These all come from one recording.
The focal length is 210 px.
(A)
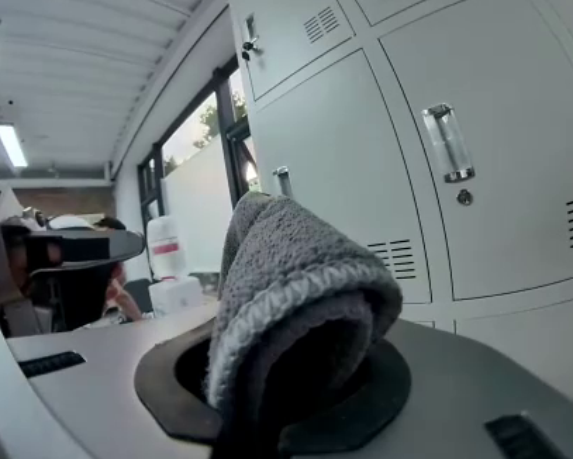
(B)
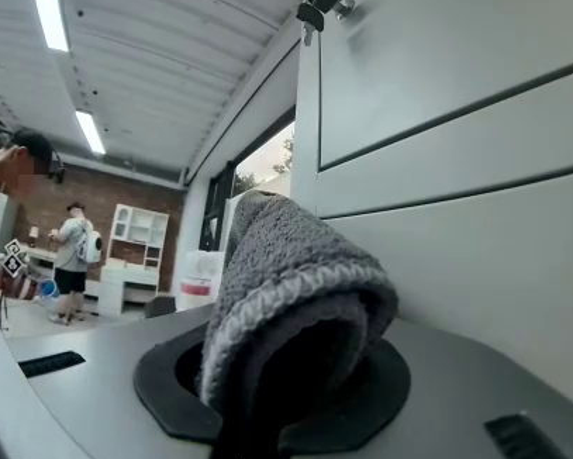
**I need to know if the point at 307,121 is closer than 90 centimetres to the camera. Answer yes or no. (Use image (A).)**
yes

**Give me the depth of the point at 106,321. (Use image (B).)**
265.4 centimetres

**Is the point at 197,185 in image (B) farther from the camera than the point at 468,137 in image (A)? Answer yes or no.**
yes

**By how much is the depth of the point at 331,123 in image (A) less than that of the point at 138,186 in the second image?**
320.1 centimetres

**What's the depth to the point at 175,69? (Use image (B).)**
149.6 centimetres

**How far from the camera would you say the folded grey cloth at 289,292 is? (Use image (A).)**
5.6 centimetres

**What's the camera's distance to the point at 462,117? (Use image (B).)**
6.1 centimetres

